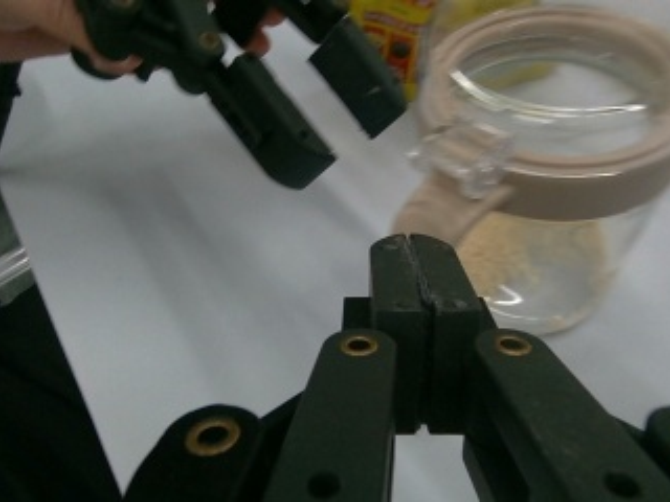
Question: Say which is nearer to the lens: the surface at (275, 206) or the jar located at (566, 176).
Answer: Looks like the jar located at (566, 176).

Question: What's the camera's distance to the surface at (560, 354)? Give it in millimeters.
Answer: It's about 171 mm away.

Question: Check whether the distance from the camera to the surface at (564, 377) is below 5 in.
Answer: yep

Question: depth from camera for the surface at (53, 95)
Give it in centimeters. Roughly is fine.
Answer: The surface at (53, 95) sits about 36 cm away.

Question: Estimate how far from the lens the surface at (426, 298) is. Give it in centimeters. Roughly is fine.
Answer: Around 8 cm.

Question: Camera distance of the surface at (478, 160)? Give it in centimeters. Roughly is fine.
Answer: It's roughly 10 cm from the lens.

